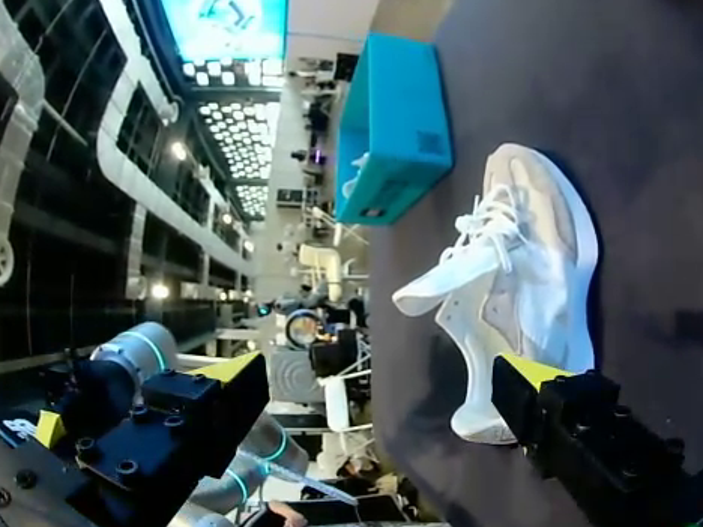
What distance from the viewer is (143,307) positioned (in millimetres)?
5650

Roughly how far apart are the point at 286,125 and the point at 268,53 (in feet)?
18.247

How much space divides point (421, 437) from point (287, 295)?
130.53 inches

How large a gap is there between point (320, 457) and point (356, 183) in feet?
13.830

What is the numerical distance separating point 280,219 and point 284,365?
14.687ft

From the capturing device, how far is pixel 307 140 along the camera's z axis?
6729mm

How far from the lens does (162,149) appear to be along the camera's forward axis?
581.2cm

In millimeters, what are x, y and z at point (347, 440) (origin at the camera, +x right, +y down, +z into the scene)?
(-96, 2337, 3711)

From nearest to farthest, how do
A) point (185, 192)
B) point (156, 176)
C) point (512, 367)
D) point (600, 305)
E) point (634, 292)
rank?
point (512, 367), point (634, 292), point (600, 305), point (156, 176), point (185, 192)

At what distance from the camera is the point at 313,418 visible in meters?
4.558

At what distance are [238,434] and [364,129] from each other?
0.890 meters

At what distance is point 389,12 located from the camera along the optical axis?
350.2 cm

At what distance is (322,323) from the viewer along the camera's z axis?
327.5cm

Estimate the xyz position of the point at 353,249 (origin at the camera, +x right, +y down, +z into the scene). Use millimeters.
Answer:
(32, -194, 4551)

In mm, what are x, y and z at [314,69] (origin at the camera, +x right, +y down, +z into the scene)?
(-870, -4077, 5790)

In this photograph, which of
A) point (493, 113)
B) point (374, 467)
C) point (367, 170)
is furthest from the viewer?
point (374, 467)

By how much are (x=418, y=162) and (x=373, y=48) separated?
0.827 feet

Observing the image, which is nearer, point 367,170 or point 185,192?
point 367,170

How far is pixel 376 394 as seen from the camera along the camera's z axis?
36.67 inches

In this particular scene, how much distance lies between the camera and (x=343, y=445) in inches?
142.94

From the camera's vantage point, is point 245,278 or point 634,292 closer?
point 634,292

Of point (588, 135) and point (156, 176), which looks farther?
point (156, 176)

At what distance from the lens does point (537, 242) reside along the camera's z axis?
22.5 cm
